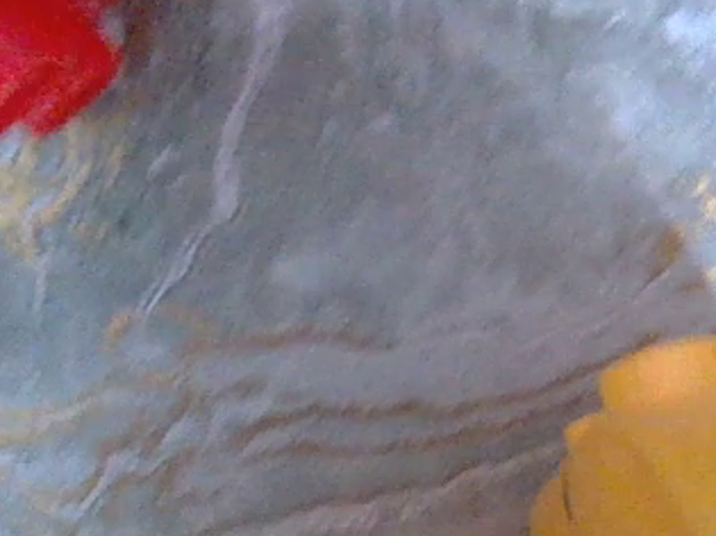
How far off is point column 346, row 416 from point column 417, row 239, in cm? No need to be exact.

Approximately 2 cm.

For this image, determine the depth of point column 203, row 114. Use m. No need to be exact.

Approximately 0.08 m.

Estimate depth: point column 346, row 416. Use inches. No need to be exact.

Approximately 3 in.

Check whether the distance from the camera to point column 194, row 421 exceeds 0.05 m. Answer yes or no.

Yes.

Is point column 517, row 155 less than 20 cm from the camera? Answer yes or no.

Yes.

